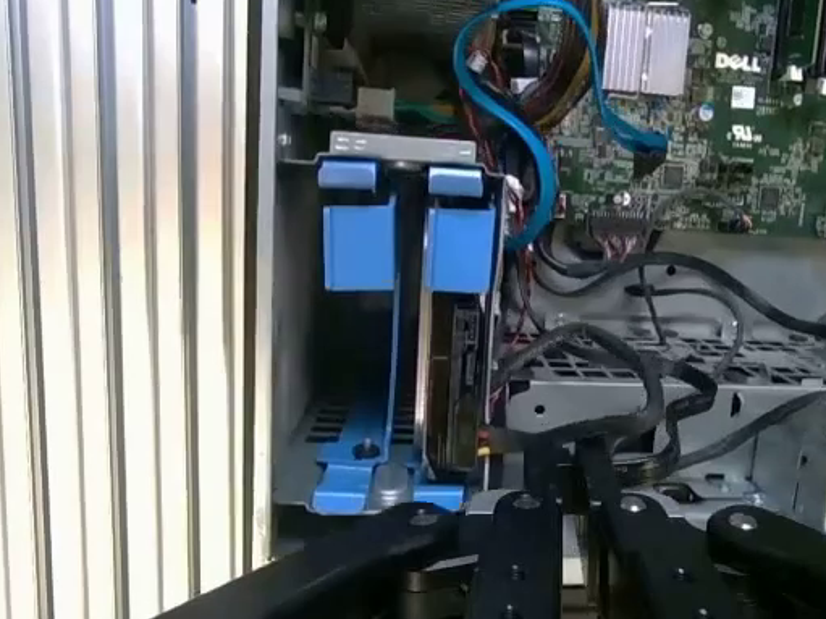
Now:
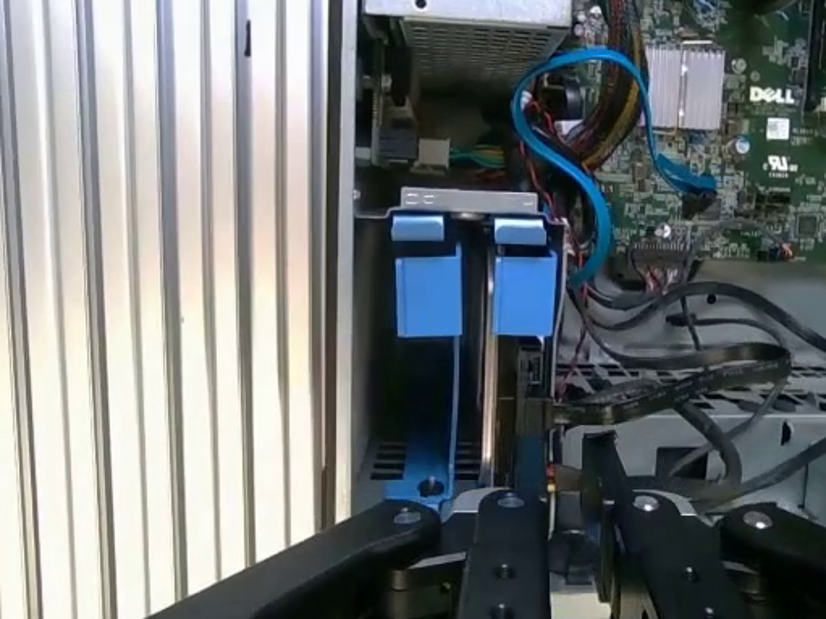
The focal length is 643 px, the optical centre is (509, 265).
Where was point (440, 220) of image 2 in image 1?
[372, 168]
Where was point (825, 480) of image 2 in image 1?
[773, 453]
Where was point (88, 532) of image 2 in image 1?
[20, 494]
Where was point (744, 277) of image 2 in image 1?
[704, 248]
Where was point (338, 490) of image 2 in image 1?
[258, 447]
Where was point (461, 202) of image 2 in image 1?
[395, 149]
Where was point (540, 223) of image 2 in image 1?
[478, 174]
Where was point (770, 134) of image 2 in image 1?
[735, 103]
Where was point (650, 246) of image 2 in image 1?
[609, 214]
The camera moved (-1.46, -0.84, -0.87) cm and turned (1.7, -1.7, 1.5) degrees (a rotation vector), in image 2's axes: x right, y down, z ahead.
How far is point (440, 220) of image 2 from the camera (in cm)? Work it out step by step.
Match in image 1: (372, 168)
Lens distortion: small
With the camera's turn undone = (372, 168) rotated by (-1.7, 1.7, -1.5) degrees = (390, 191)
Shift in x = 390 - 440 = -50 px
Pixels from centre = 390 - 509 = -119 px
Depth = (focal length * move right - pixels from centre * move ahead) / shift = (643 * (-1.46) - (-119) * (-0.87)) / (-50) = (-938.78 - 103.53) / (-50) = -1042.31 / (-50) = 20.8 cm
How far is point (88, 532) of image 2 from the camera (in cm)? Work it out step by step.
Match in image 1: (20, 494)
Lens distortion: too large to triangulate
Depth by eye ≈ 34.3 cm
